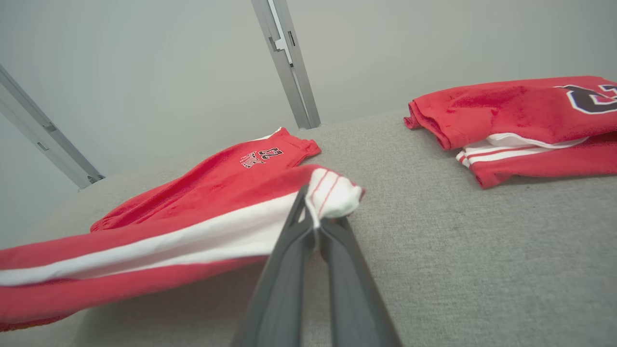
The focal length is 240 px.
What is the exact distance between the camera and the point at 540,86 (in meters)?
0.240

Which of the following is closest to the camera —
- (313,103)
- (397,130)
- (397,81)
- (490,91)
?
(490,91)

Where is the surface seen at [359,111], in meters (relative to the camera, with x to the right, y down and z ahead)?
(0.150, -0.182, 0.695)

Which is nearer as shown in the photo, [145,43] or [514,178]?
[514,178]

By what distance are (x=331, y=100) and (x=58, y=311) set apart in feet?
2.181

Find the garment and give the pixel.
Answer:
(193,212)

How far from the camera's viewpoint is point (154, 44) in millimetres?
663

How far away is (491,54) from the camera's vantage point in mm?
555

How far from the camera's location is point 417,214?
0.678 feet

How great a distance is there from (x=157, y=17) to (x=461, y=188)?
2.612 ft

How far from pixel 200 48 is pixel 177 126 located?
297mm

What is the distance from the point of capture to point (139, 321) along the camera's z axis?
0.207 m

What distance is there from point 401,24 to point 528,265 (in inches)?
22.66

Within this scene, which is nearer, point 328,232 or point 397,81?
point 328,232

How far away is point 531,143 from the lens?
206 millimetres

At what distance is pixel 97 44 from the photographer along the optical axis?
0.683m

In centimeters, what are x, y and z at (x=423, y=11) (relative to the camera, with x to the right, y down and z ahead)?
(26.2, -36.6, 52.8)

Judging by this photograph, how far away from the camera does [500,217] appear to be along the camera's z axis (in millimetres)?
183
